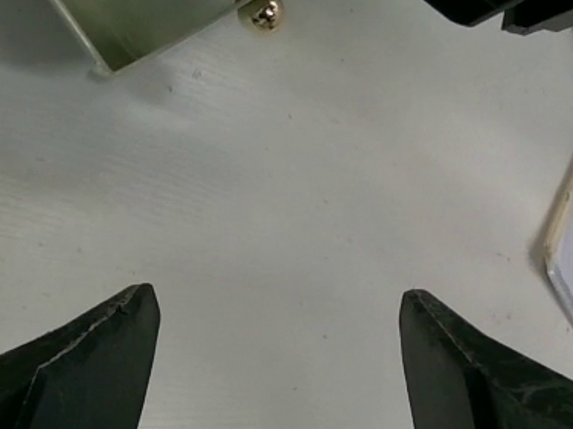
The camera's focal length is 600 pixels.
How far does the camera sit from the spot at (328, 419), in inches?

15in

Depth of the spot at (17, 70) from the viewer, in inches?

11in

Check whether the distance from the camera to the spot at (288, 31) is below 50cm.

Yes

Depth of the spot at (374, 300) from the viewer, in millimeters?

403mm

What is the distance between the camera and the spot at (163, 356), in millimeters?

309mm

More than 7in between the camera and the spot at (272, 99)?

Yes

